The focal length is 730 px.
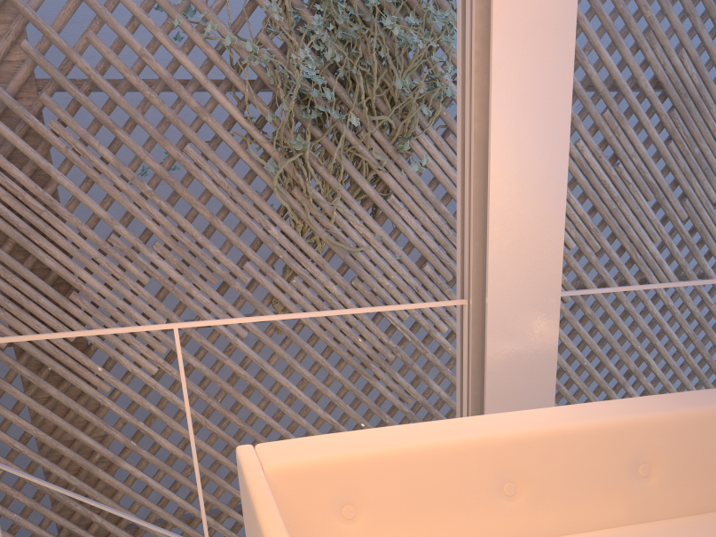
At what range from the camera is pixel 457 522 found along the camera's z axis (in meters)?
0.99

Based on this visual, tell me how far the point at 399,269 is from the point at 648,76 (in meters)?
2.51

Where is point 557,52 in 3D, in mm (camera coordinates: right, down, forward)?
(334, -334, 1420)

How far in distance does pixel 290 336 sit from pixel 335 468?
76.8 inches

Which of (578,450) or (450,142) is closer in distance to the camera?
(578,450)

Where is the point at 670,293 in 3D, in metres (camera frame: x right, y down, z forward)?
(2.02, 0.16, 4.95)

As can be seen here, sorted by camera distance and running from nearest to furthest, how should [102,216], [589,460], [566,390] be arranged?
[589,460]
[102,216]
[566,390]

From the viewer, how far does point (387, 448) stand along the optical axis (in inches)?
39.6

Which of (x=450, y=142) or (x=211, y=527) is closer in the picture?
(x=211, y=527)

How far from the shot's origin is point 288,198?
289 cm

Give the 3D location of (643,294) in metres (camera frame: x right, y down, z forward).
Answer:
(1.30, 0.12, 3.47)

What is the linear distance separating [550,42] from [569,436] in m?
0.68

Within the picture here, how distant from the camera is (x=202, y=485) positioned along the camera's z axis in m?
2.86

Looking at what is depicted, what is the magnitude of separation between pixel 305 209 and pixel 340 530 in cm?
204

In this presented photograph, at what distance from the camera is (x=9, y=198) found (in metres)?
2.58

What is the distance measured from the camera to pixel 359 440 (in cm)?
104

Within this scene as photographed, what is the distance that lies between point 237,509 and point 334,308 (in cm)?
93

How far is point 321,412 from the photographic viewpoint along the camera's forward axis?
2.97m

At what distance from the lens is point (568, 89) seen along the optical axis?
1.43 meters

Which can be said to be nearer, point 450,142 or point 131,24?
point 131,24

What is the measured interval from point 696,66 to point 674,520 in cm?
285

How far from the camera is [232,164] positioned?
2885mm

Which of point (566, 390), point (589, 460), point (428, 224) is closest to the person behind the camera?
point (589, 460)
